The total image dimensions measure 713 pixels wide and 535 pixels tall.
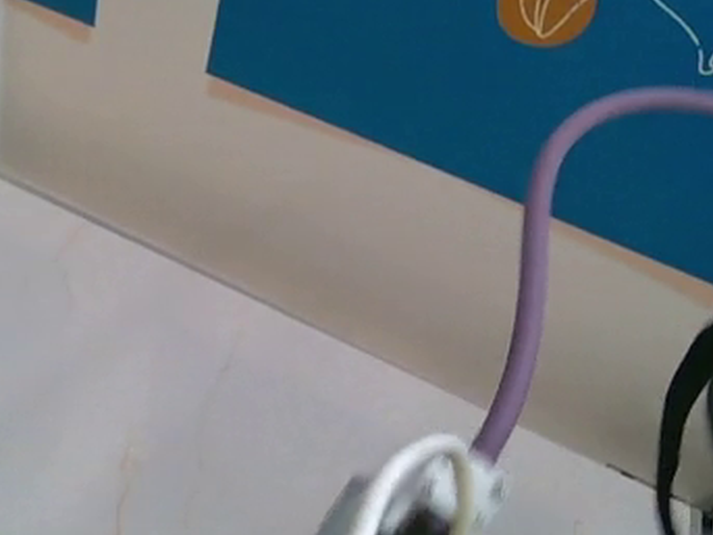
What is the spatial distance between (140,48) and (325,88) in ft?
0.55

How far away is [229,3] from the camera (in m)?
0.63

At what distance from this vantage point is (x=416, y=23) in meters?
0.59

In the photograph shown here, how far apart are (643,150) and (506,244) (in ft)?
0.37

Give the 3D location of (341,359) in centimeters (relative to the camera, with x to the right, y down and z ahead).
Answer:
(-1.2, 6.8, 60.5)

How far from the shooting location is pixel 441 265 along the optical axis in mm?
651

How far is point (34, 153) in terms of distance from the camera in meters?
0.76

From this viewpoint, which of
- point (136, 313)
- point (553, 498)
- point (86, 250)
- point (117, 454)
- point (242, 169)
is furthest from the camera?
point (242, 169)

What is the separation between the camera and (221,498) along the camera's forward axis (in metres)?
0.46

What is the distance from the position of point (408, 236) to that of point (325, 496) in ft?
0.78

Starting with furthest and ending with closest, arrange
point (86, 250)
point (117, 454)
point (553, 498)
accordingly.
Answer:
point (86, 250)
point (553, 498)
point (117, 454)

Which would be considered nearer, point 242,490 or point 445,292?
point 242,490

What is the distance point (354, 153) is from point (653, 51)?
0.704ft

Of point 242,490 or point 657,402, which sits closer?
point 242,490

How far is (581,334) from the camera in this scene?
633 millimetres

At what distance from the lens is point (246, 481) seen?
0.48 m

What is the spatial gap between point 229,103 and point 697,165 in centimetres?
34.2

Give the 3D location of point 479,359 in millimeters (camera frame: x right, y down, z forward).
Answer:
(97, 74, 670)

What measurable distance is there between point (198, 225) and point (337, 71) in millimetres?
192

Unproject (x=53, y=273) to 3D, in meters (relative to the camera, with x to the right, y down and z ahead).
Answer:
(-0.226, 0.004, 0.589)

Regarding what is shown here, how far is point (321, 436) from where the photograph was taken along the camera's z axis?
529mm

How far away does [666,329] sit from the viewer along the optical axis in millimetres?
609

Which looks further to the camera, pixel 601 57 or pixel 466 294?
pixel 466 294
